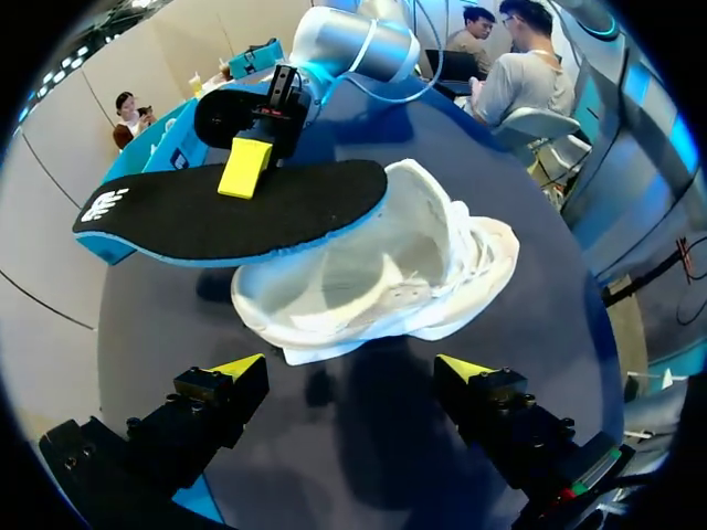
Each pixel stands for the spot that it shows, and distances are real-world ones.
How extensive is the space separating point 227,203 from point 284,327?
0.093 metres

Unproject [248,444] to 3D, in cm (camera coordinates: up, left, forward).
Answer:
(-19.9, 11.8, 19.3)

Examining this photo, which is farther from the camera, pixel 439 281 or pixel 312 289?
pixel 312 289

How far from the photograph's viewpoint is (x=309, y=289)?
0.183m

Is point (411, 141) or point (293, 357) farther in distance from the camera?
point (411, 141)

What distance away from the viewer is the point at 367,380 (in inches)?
8.64

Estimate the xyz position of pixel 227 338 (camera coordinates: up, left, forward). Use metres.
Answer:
(-0.084, 0.154, 0.252)

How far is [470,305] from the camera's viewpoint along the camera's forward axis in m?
0.195

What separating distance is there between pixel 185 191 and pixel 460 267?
0.636 feet

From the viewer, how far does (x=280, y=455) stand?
187mm

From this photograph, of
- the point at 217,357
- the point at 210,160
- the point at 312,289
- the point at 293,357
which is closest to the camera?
the point at 312,289

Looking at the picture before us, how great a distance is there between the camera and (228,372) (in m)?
0.074

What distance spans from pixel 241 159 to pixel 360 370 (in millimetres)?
214

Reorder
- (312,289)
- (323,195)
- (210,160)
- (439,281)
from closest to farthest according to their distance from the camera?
(323,195) < (439,281) < (312,289) < (210,160)

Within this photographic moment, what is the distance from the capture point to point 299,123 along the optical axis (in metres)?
0.175

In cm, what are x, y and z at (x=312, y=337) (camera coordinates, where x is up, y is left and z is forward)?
(-4.8, 2.8, 16.1)

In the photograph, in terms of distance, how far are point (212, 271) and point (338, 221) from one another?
273 millimetres

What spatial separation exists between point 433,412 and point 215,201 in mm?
256

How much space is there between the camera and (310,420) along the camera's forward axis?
205 millimetres

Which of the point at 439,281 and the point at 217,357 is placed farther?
the point at 217,357

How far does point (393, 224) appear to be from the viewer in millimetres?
178

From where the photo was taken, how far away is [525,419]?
0.149 ft

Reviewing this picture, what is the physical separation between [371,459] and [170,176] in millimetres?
297
